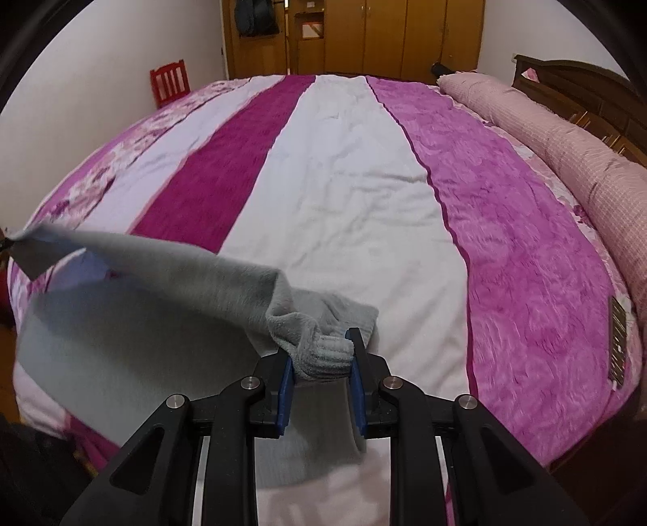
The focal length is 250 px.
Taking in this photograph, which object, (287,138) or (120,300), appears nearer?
(120,300)

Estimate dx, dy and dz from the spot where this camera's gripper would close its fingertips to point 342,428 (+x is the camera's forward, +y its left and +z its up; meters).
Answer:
(0.041, -0.015, -0.090)

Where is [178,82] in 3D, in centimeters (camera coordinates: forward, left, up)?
(159.7, 142.3, 185.5)

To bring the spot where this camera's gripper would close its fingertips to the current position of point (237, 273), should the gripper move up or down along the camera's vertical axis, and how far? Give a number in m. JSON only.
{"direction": "up", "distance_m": 0.035}

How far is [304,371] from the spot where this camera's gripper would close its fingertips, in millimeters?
27

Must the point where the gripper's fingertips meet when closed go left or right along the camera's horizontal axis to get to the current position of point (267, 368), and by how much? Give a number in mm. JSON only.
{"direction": "left", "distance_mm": 22}

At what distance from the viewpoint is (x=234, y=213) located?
0.314 m

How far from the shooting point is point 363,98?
0.716m

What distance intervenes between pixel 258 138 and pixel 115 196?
339 millimetres

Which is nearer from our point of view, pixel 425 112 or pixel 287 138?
pixel 287 138

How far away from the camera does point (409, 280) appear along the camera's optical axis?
0.818 feet

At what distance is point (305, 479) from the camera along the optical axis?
5.66 inches

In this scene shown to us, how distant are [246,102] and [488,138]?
0.797m

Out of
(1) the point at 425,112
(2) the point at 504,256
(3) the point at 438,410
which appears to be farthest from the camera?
(1) the point at 425,112

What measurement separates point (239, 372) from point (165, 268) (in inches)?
4.17

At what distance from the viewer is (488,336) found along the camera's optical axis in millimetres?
215

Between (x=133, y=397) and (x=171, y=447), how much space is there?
8.38 inches

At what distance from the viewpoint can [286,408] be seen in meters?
0.072

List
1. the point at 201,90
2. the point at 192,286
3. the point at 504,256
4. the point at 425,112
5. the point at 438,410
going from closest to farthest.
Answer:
the point at 438,410 → the point at 192,286 → the point at 504,256 → the point at 425,112 → the point at 201,90

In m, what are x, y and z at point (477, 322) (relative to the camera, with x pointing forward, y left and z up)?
(0.225, -0.164, -0.055)

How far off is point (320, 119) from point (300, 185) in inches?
12.36

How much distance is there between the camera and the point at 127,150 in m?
0.505

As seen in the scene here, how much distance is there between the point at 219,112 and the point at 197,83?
2597 millimetres

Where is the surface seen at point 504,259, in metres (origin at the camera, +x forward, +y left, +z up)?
(0.269, -0.243, 0.015)

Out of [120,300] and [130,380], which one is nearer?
[130,380]

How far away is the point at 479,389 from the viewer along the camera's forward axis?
7.20 inches

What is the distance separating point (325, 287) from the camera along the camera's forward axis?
0.248m
